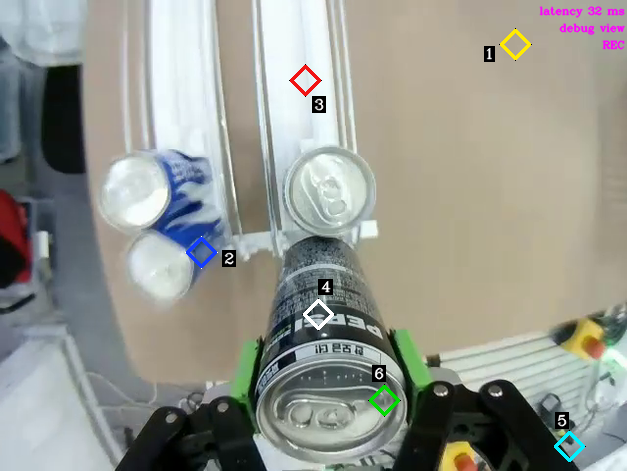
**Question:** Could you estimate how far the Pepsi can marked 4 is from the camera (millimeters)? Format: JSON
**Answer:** {"value_mm": 127}

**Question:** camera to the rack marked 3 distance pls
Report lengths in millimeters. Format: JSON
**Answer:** {"value_mm": 317}

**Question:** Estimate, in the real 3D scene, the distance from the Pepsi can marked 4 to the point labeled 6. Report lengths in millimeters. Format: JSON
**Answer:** {"value_mm": 39}

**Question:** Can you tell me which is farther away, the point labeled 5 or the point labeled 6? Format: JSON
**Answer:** {"value": "point labeled 5"}

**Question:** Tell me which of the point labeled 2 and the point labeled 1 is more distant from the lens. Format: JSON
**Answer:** {"value": "point labeled 1"}

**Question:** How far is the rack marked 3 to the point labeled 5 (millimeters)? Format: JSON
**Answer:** {"value_mm": 1075}

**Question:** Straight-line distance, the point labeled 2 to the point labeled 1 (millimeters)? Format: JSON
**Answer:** {"value_mm": 411}

